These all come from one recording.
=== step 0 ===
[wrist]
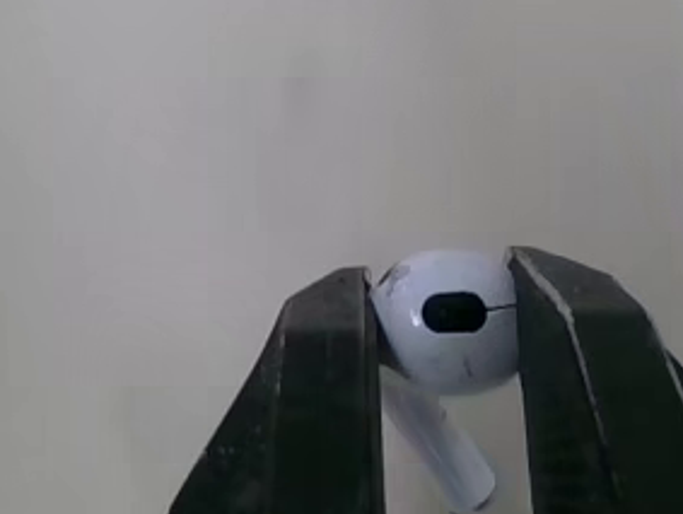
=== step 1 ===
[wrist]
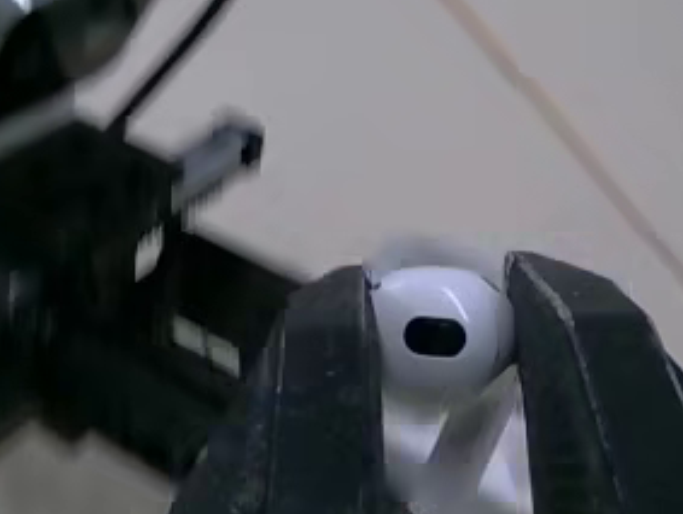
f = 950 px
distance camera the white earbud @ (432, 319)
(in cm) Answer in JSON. {"value_cm": 9.7}
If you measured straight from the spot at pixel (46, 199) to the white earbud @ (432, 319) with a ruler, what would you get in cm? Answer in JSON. {"value_cm": 11.2}
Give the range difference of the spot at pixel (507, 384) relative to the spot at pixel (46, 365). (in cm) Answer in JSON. {"value_cm": -8.1}
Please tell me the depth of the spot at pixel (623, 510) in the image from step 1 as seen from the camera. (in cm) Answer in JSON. {"value_cm": 6.3}
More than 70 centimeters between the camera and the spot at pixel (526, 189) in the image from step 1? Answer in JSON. {"value": false}
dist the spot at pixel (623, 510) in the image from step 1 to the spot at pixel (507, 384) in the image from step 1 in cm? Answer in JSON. {"value_cm": 3.9}
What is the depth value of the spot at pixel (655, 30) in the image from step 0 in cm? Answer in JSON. {"value_cm": 13.6}
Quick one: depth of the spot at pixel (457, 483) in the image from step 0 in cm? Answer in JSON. {"value_cm": 10.7}
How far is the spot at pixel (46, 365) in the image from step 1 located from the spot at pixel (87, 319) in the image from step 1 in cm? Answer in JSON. {"value_cm": 1.2}
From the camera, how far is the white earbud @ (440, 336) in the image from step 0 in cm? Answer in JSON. {"value_cm": 9.4}
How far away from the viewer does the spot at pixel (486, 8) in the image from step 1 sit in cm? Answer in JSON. {"value_cm": 53.7}
